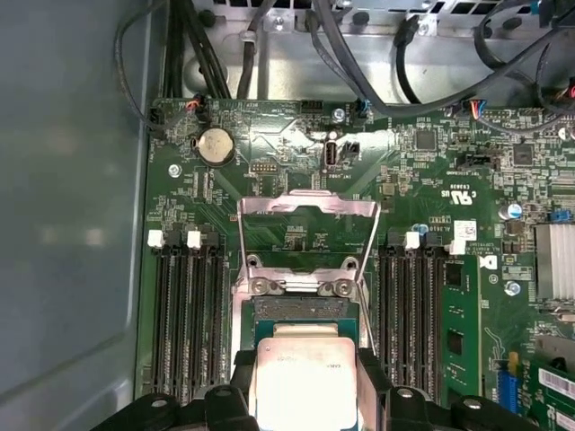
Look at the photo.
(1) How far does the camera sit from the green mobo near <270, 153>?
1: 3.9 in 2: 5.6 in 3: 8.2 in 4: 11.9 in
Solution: 3
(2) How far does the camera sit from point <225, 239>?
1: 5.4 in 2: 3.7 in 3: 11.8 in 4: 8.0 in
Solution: 4
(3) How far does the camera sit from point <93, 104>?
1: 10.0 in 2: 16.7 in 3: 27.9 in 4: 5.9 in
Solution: 4
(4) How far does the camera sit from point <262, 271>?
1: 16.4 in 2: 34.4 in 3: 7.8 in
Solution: 3
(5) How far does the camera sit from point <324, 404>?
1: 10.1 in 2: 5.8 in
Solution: 2
